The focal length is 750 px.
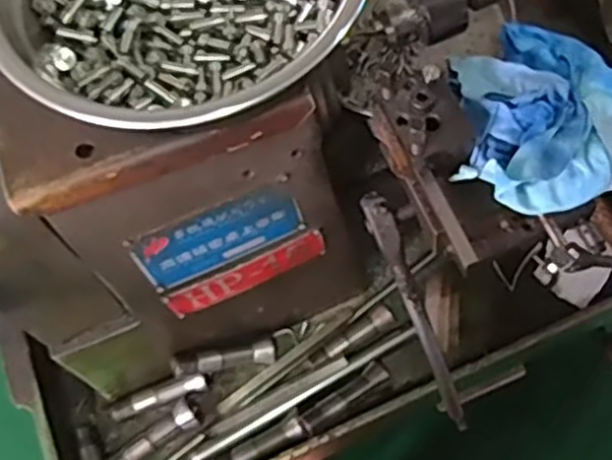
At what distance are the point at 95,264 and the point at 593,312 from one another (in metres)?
0.364

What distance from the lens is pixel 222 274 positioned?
1.640 ft

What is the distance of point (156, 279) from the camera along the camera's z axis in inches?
18.59

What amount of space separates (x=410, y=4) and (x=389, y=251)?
0.163m

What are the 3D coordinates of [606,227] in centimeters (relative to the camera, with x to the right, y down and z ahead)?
(25.5, -0.2, 60.5)

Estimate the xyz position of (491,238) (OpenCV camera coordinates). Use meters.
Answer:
(0.113, 0.005, 0.442)

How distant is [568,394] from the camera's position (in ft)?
3.914

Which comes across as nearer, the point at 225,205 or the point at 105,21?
the point at 105,21

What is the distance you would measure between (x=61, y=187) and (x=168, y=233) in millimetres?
87

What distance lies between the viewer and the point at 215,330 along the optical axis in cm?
58.3

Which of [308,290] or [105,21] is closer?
[105,21]

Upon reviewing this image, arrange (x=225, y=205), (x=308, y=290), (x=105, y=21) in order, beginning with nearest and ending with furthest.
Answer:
(x=105, y=21) → (x=225, y=205) → (x=308, y=290)

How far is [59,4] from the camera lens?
14.55 inches

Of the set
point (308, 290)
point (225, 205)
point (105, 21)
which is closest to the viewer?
point (105, 21)

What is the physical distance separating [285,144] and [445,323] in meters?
0.245

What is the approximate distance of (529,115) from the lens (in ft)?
1.320

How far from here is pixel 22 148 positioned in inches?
14.79

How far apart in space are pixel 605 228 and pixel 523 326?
0.109 metres

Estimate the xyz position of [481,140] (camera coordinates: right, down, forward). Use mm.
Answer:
(100, -51, 411)

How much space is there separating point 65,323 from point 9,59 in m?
0.221

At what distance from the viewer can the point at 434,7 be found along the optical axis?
42.6 centimetres

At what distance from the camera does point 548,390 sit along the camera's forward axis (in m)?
1.196
